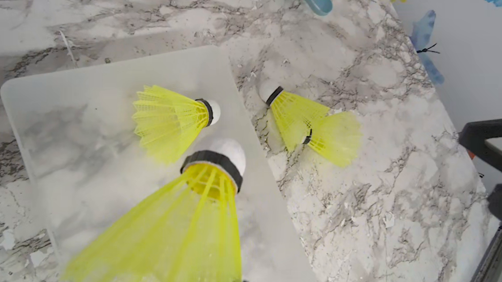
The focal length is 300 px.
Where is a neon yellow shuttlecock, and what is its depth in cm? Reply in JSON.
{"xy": [172, 118], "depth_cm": 24.8}
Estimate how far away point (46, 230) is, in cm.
22.1
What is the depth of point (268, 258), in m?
0.30
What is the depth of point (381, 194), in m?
0.41
